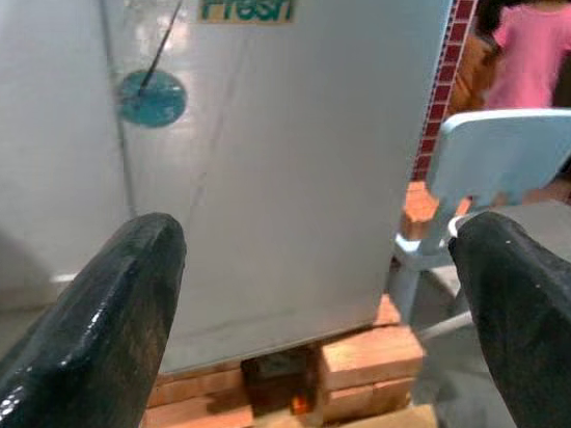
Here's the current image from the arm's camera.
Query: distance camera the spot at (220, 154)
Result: Its depth is about 54.4 cm.
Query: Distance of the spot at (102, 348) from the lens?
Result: It's roughly 6.0 cm from the lens.
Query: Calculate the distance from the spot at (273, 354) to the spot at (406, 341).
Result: Roughly 32.8 cm.
